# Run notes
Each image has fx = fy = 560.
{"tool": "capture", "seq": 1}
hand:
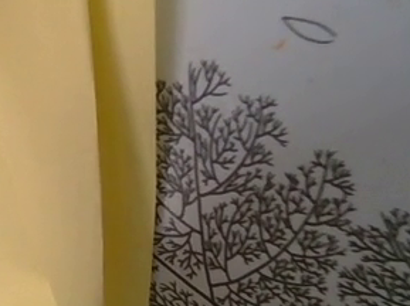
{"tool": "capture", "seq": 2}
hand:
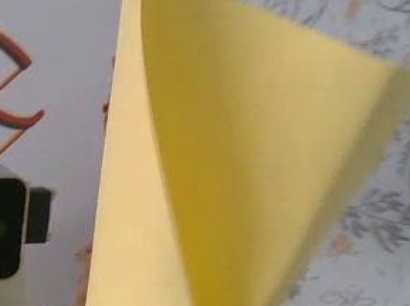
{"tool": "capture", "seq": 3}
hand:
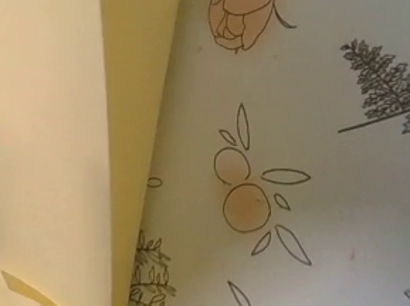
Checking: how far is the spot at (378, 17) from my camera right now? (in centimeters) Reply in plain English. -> The spot at (378, 17) is at a depth of 10.6 centimeters.
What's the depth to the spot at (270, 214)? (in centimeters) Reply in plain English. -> The spot at (270, 214) has a depth from the camera of 12.6 centimeters.
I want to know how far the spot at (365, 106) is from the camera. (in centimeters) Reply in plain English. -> In camera coordinates, the spot at (365, 106) has a depth of 11.0 centimeters.
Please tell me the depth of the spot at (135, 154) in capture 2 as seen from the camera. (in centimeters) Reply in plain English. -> From where the picture was taken, the spot at (135, 154) in capture 2 is about 11.8 centimeters away.
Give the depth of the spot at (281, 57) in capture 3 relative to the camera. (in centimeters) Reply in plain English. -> The range from the camera to the spot at (281, 57) in capture 3 is 11.9 centimeters.
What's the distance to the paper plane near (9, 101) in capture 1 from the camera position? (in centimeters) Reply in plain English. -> The paper plane near (9, 101) in capture 1 sits 10.1 centimeters from the camera.
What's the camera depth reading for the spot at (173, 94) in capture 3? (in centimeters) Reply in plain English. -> Measured from the camera, the spot at (173, 94) in capture 3 is 13.8 centimeters away.
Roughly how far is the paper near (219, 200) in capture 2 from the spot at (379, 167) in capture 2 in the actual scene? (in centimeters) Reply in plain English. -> The 3D distance between the paper near (219, 200) in capture 2 and the spot at (379, 167) in capture 2 comes to 29.2 centimeters.
